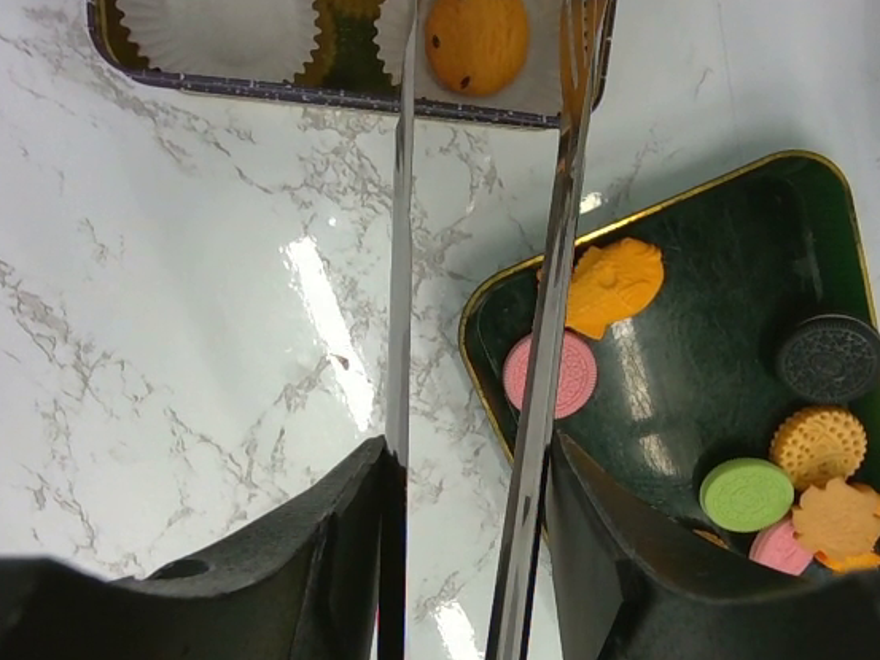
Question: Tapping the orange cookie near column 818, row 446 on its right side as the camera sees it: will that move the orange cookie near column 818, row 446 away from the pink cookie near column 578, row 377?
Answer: No

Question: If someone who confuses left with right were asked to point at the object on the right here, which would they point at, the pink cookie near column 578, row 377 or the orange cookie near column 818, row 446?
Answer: The pink cookie

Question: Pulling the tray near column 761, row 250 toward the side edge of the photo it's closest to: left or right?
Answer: Right

